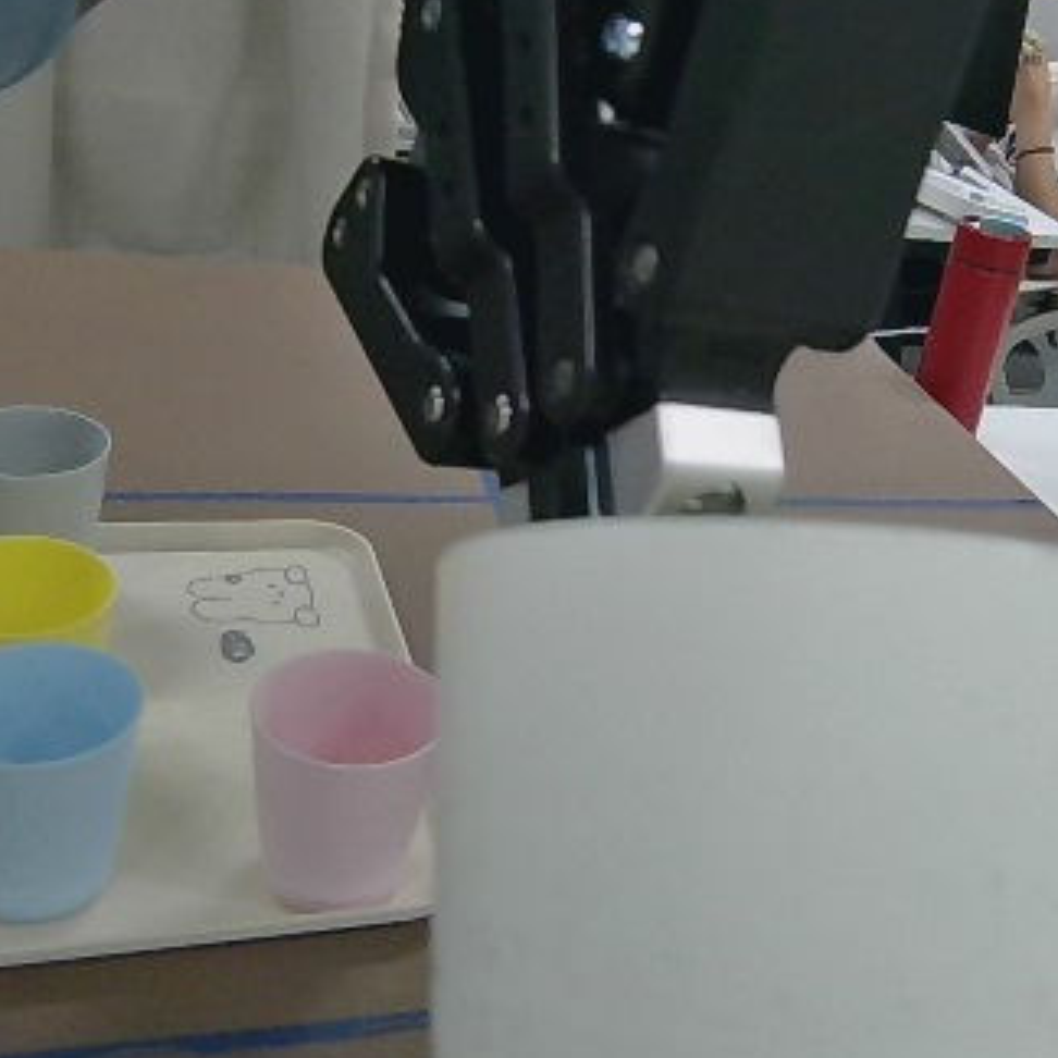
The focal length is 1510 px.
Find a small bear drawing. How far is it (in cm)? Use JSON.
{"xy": [262, 595], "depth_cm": 79.5}
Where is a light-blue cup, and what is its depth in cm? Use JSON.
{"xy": [31, 720], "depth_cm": 58.3}
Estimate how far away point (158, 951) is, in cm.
56.8
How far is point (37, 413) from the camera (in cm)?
74.7
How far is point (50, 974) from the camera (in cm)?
54.9
